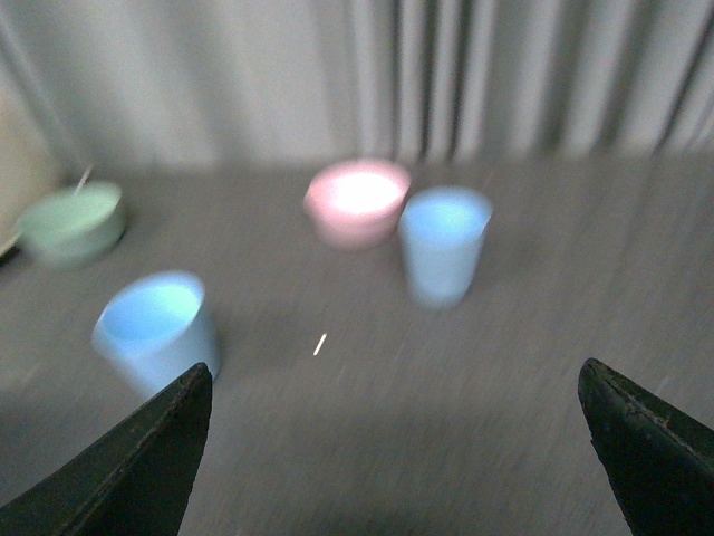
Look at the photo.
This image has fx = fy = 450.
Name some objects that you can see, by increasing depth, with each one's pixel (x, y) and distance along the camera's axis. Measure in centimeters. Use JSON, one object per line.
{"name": "blue plastic cup", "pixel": [158, 326], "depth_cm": 37.7}
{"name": "blue plastic cup", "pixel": [442, 229], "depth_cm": 43.5}
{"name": "pink bowl", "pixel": [353, 204], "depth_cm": 58.4}
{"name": "green bowl", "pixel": [67, 228], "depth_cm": 58.9}

